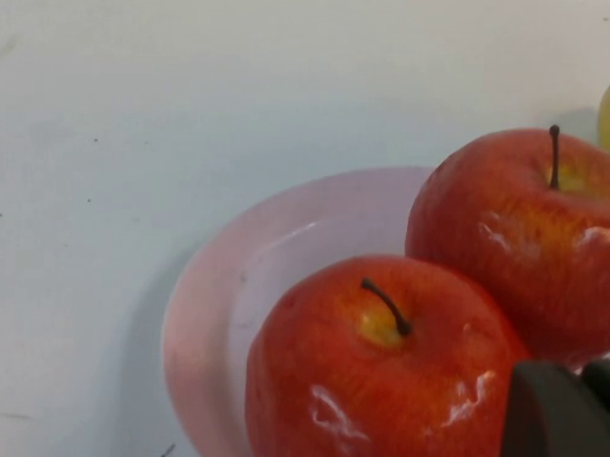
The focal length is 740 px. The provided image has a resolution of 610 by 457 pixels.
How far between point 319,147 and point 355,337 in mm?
207

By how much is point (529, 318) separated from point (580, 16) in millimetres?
325

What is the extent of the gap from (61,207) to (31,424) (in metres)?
0.12

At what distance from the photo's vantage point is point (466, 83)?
16.54 inches

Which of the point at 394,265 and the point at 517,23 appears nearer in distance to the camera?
the point at 394,265

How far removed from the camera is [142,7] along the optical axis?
0.51 meters

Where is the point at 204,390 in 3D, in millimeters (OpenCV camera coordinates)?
(-35, 56, 252)

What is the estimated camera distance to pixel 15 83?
17.16 inches

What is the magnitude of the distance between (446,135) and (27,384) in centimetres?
23.3

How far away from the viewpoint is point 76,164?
37.3cm

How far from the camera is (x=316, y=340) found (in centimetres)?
18.3

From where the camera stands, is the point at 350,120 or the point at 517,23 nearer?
the point at 350,120

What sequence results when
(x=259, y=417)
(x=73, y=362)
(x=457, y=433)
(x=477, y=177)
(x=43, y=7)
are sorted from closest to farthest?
(x=457, y=433), (x=259, y=417), (x=477, y=177), (x=73, y=362), (x=43, y=7)

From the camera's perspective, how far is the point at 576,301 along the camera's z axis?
0.687ft

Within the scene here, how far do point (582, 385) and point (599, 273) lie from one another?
0.12m

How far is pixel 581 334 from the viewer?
0.21m

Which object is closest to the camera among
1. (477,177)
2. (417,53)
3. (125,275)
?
(477,177)

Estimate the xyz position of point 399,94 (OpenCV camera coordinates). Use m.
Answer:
(0.052, -0.074, 0.414)

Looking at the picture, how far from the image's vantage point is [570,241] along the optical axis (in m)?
0.21

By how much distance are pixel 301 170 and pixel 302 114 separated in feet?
0.17

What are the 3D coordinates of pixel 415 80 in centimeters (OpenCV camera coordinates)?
(6.2, -8.4, 42.5)

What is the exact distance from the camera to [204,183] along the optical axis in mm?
358

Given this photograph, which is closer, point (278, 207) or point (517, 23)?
point (278, 207)
